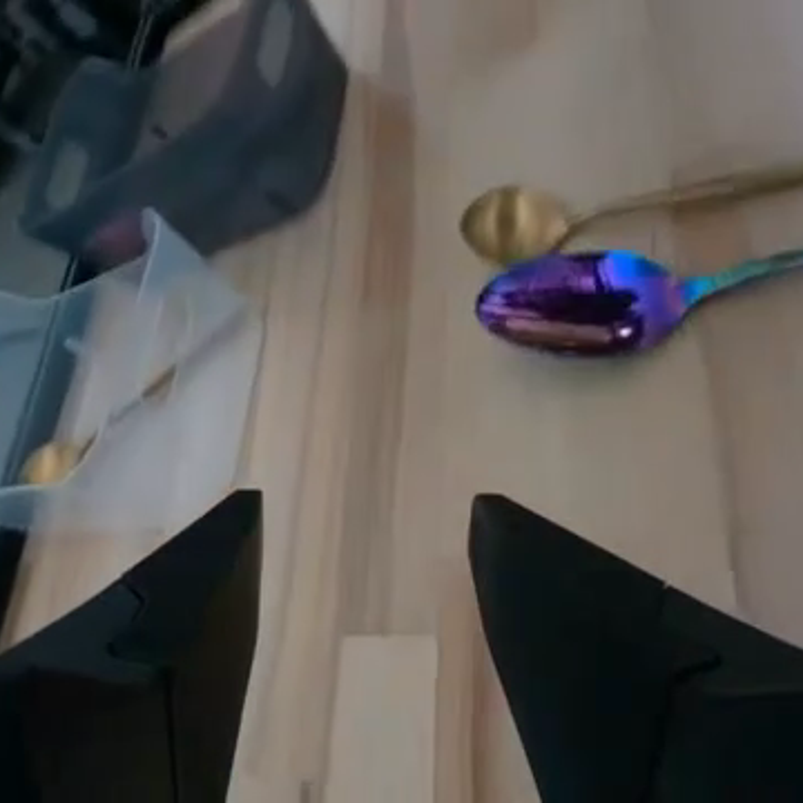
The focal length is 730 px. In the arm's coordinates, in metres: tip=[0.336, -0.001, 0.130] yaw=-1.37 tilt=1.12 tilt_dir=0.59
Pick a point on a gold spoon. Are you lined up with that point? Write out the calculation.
Gold spoon: pixel (520, 224)
Spot straight below the gripper: (663, 713)
Error right in the picture ≈ 0.003 m
Error up in the picture ≈ 0.172 m
Picture right, in the arm's axes = (cos(yaw), sin(yaw)) = (cos(-1.37), sin(-1.37)) = (0.199, -0.980)
Picture up, in the arm's axes = (-sin(yaw), cos(yaw)) = (0.980, 0.199)
Move = error right × picture right + error up × picture up = 0.003 × (0.199, -0.980) + 0.172 × (0.980, 0.199) = (0.169, 0.031) m
Goal = tip + move = (0.336, -0.001) + (0.169, 0.031) = (0.505, 0.030) m
Distance to move = √(0.169² + 0.031²) = 0.172 m
Lined up (within 0.02 m)? 0.172 ≥ 0.02, so no
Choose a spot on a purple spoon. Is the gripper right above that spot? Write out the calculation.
Purple spoon: pixel (594, 304)
Spot straight below the gripper: (663, 713)
Error right in the picture ≈ 0.020 m (measured in the arm's xy plane; from this camera angle, the point appears left of the landing spot)
Error up in the picture ≈ 0.117 m
Picture right, in the arm's axes = (cos(yaw), sin(yaw)) = (cos(-1.37), sin(-1.37)) = (0.199, -0.980)
Picture up, in the arm's axes = (-sin(yaw), cos(yaw)) = (0.980, 0.199)
Move = error right × picture right + error up × picture up = 0.020 × (0.199, -0.980) + 0.117 × (0.980, 0.199) = (0.119, 0.004) m
Goal = tip + move = (0.336, -0.001) + (0.119, 0.004) = (0.455, 0.003) m
Distance to move = √(0.119² + 0.004²) = 0.119 m
Lined up (within 0.02 m)? 0.119 ≥ 0.02, so no
